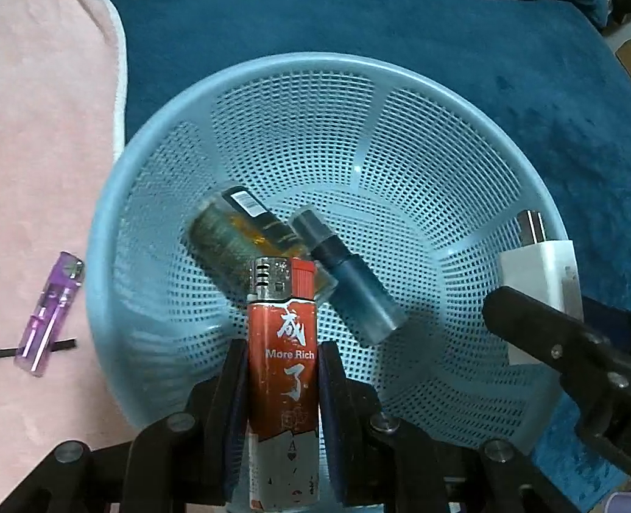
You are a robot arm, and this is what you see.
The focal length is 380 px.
<question>In terms of depth, which comes first from the camera: the round amber bottle at <223, 234> or the red lighter at <283, 381>?</question>
<answer>The red lighter.</answer>
<question>Which of the surface at <59, 458> or the surface at <176, 122> is the shorter distance from the camera?</question>
<answer>The surface at <59, 458>.</answer>
<question>In terms of distance from the camera, does the purple lighter at <49, 314> exceed the surface at <299, 134>? Reply YES or NO.</question>
<answer>NO.</answer>
<question>What's farther from the viewpoint: the blue spray bottle at <351, 271> or the surface at <369, 20>?</question>
<answer>The surface at <369, 20>.</answer>
<question>Estimate the camera's range to the surface at <360, 228>. Roughly is fine. Spell it out.</question>
<answer>Twenty-two centimetres.</answer>
<question>Which is more close to camera, the surface at <407, 5> or the surface at <348, 342>?</question>
<answer>The surface at <348, 342>.</answer>
<question>How much is the distance from the blue spray bottle at <351, 271> to the purple lighter at <49, 314>? Roughly is fine. Spell it out.</question>
<answer>Sixteen centimetres.</answer>
<question>Checking: how far is the red lighter at <283, 381> from the surface at <59, 458>? Roughly is fine. Spell it out.</question>
<answer>Seven centimetres.</answer>
